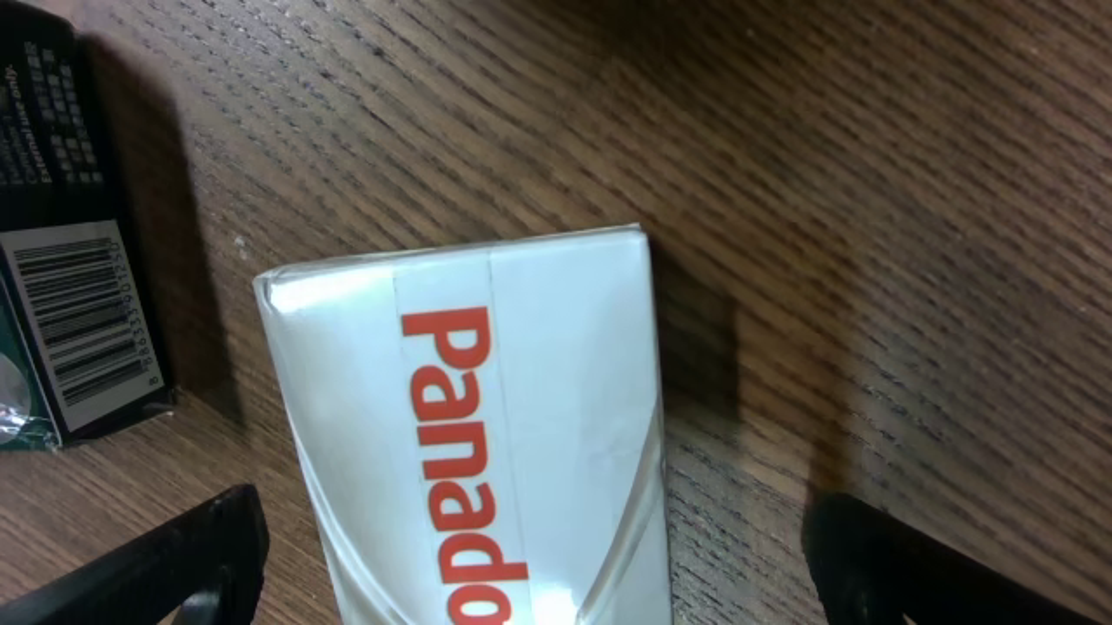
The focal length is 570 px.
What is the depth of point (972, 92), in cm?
8.1
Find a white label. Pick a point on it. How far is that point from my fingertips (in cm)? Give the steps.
Where the fingertips would meet: at (549, 517), depth ≈ 9.5 cm
White label: at (66, 259), depth ≈ 8.5 cm
Forward = object depth - fingertip depth = 8.5 - 9.5 = -1.0 cm
Right of the fingertips ≈ -7.4 cm
Down from the fingertips ≈ -4.3 cm
Distance = √(forward² + right² + down²) = √((-1.0)² + (-7.4)² + (-4.3)²) = 8.6 cm
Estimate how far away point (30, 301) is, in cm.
8.0
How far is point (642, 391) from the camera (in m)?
0.068
